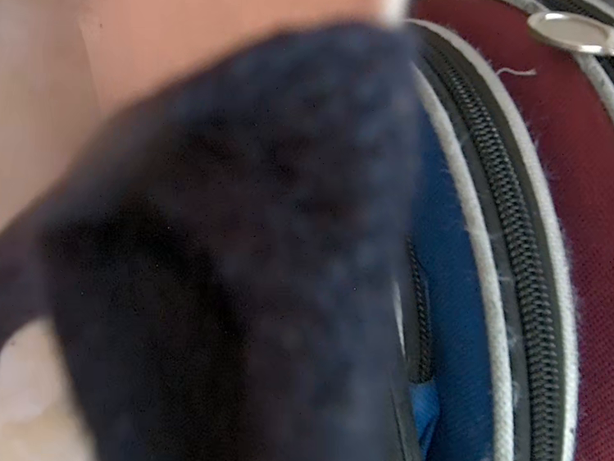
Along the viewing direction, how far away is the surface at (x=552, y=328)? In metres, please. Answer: Approx. 0.122 metres
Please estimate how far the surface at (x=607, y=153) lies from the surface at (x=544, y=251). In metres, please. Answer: Approx. 0.030 metres
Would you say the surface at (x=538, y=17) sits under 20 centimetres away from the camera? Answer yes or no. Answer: Yes
